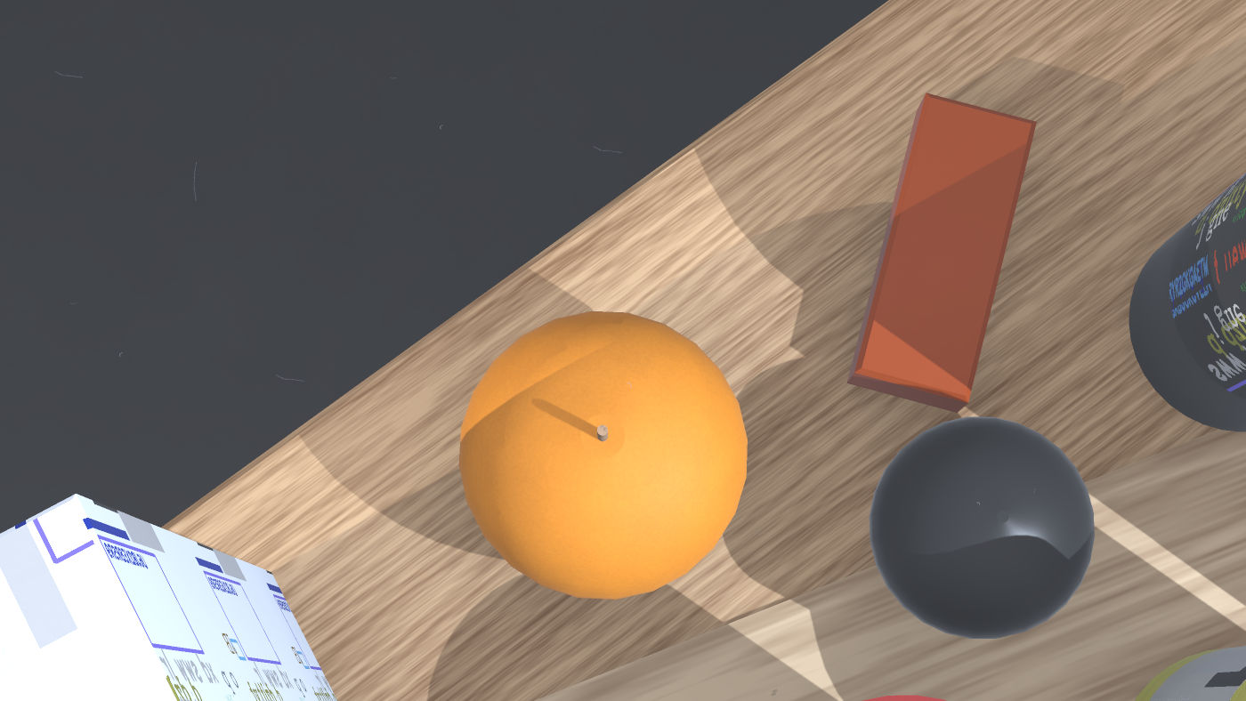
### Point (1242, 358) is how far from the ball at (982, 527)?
2.9in

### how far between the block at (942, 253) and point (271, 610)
7.8in

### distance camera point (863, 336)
20.3in

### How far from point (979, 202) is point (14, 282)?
37.5in

